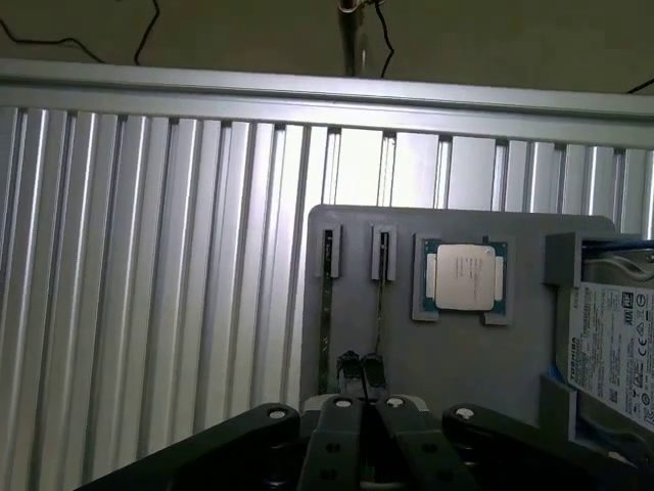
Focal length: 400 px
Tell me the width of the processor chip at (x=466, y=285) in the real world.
0.037 m
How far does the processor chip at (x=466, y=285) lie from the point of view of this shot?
0.255 m
